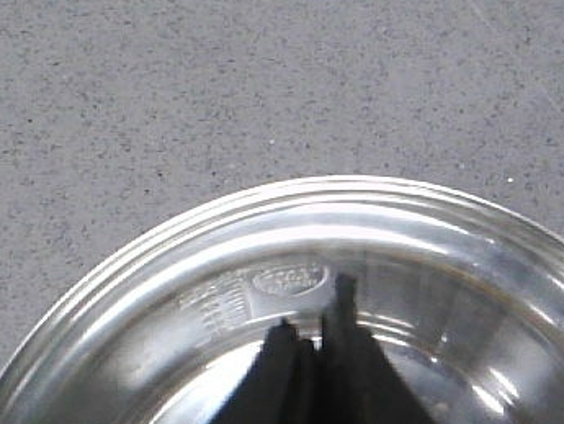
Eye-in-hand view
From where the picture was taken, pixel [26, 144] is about 46.4 cm away.
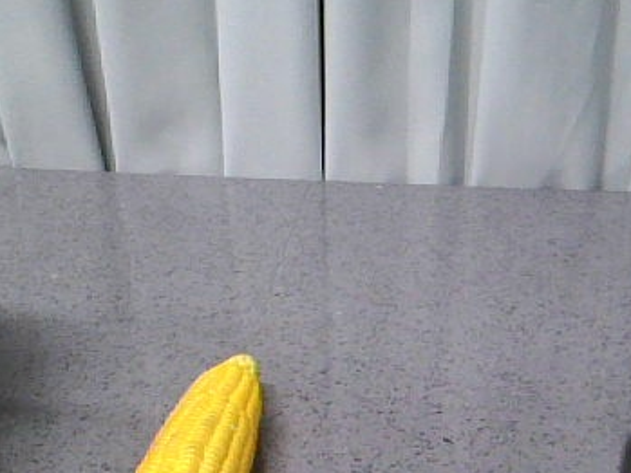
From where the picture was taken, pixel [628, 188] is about 77.2 cm away.
